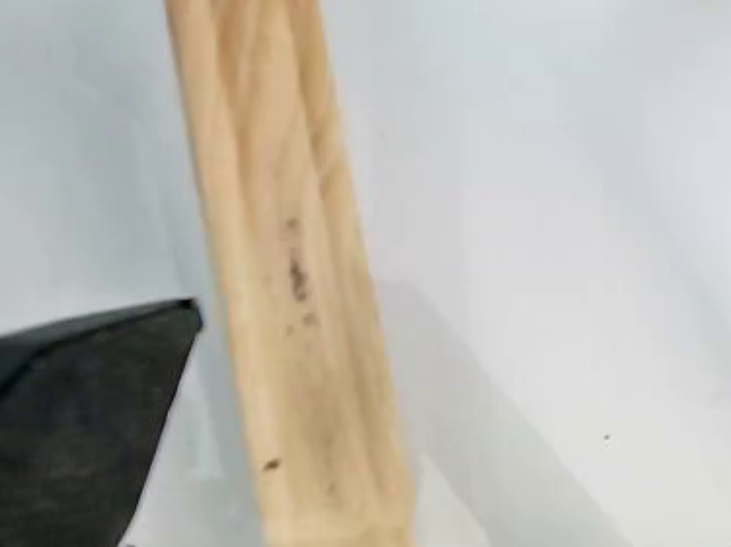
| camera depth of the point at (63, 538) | 0.069 m |
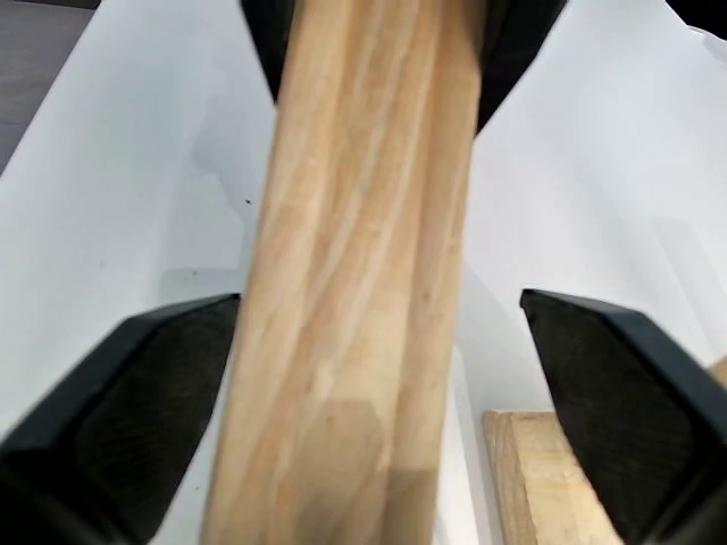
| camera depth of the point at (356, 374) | 0.064 m |
